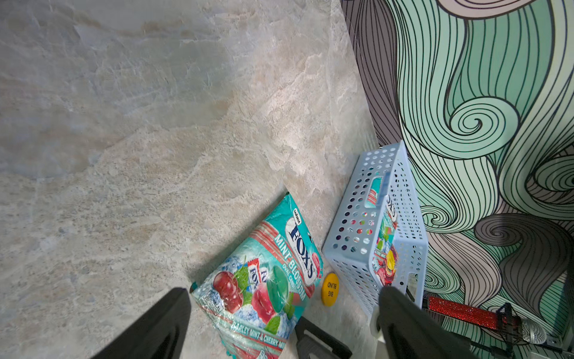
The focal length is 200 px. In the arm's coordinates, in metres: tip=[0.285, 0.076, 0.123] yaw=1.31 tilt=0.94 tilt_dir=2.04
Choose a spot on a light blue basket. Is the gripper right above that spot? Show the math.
Light blue basket: at (347, 252)
Spot straight below the gripper: (187, 253)
Offset right in the image ≈ 0.210 m
Offset up in the image ≈ -0.026 m
Image right, in the arm's axes = (cos(yaw), sin(yaw)) = (cos(1.31), sin(1.31)) = (0.258, 0.966)
Image up, in the arm's axes = (-sin(yaw), cos(yaw)) = (-0.966, 0.258)
Move = offset right × image right + offset up × image up = 0.210 × (0.258, 0.966) + (-0.026) × (-0.966, 0.258) = (0.079, 0.196) m
New position = tip + move = (0.285, 0.076) + (0.079, 0.196) = (0.364, 0.272) m
Distance to move = √(0.079² + 0.196²) = 0.211 m
Lined up (within 0.02 m)? 0.211 ≥ 0.02, so no
